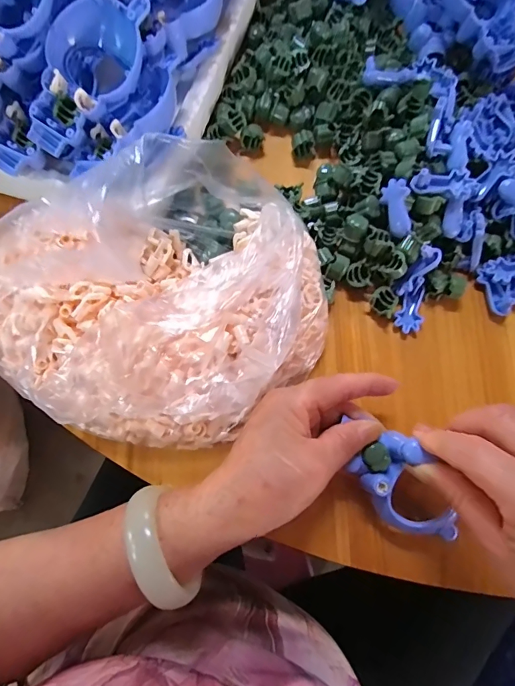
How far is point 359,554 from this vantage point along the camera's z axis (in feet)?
0.918

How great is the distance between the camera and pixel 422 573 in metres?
0.277

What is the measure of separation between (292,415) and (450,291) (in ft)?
0.534

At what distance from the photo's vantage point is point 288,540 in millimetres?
276

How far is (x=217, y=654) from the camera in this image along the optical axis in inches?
11.66

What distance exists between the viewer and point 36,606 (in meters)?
0.228

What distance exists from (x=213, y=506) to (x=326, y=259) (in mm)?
189

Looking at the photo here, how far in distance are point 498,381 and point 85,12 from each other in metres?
0.364

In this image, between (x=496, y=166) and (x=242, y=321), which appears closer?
(x=242, y=321)

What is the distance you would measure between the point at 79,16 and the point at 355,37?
211 mm

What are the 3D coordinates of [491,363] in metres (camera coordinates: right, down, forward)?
(0.167, 0.016, 0.324)

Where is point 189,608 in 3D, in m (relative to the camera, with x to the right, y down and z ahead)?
(-0.056, 0.220, 0.340)

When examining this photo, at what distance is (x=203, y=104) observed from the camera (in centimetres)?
32.7

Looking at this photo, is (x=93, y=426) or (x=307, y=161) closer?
(x=93, y=426)

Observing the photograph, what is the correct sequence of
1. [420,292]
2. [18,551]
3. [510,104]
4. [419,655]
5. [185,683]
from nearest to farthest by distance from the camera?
[185,683] → [18,551] → [420,292] → [510,104] → [419,655]

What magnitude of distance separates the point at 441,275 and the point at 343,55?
194 millimetres

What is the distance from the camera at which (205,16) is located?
316mm

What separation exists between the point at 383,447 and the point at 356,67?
292 millimetres

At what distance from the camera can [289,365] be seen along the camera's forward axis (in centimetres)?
28.8

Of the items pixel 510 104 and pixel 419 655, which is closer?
pixel 510 104

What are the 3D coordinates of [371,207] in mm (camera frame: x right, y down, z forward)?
(80, -95, 324)

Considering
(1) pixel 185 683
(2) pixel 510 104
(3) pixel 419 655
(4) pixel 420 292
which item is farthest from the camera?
(3) pixel 419 655

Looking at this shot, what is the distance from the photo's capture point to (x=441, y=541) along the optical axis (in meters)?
0.281
